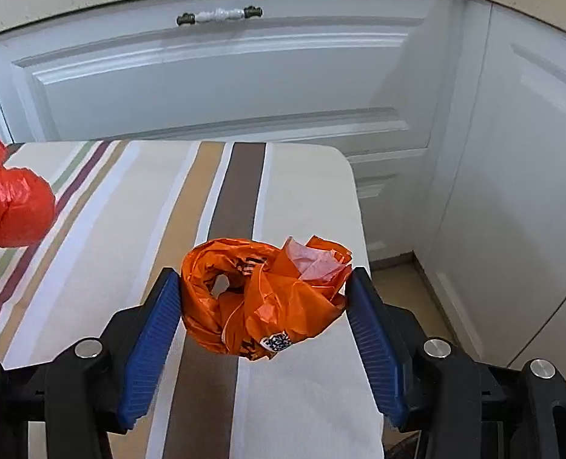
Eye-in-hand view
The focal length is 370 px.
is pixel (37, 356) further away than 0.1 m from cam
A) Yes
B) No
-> A
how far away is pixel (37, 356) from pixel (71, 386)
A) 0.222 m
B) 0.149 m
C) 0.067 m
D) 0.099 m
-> B
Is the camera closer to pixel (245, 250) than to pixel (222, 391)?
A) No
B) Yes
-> B
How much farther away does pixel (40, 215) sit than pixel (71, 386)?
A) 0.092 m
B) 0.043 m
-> A
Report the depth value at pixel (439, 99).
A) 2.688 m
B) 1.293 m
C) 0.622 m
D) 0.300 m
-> C
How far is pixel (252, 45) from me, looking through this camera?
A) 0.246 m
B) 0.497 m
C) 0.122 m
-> B
